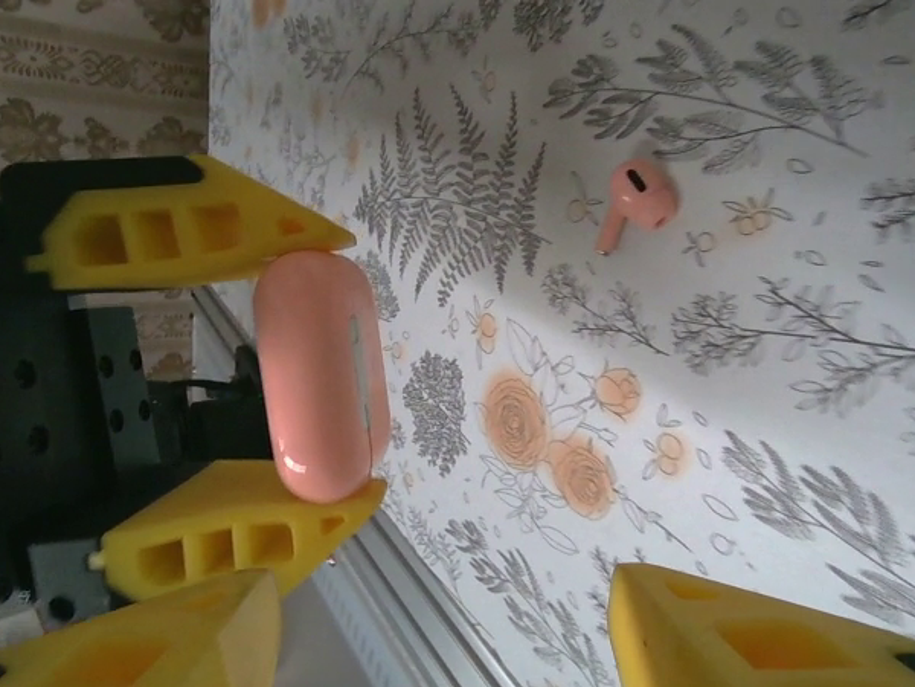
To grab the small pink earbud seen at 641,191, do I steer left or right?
Right!
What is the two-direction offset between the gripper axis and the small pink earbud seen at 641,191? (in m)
In the gripper's frame, pointing the fingers straight at the small pink earbud seen at 641,191 calls for a shift of 0.060 m right and 0.044 m up.
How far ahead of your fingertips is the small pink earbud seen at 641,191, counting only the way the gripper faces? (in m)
It's 0.111 m.
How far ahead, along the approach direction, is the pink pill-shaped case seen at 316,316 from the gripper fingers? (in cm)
I'd say 5.2 cm.
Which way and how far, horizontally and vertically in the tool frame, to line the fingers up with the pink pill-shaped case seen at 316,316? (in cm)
The gripper should go 2.7 cm left and 2.7 cm up.
